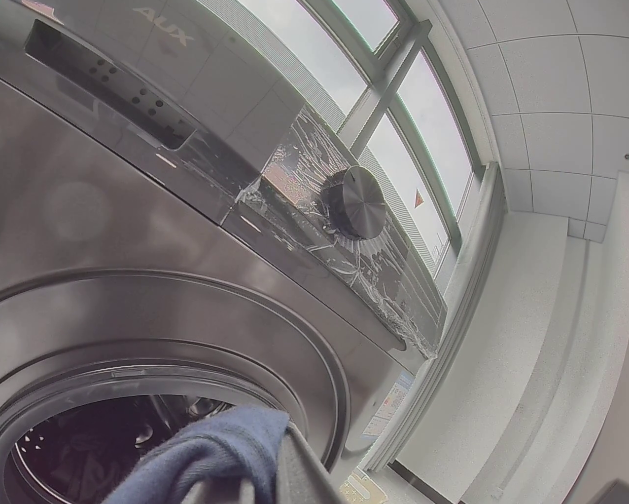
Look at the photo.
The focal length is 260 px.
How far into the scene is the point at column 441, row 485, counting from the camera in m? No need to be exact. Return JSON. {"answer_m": 1.52}
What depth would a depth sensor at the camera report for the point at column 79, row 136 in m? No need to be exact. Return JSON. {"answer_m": 0.09}
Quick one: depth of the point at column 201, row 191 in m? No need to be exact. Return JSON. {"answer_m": 0.14}
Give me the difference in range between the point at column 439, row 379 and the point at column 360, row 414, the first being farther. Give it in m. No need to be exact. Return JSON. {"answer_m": 1.70}
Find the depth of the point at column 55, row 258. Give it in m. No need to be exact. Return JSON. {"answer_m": 0.09}
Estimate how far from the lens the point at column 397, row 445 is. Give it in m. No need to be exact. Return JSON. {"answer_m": 1.73}
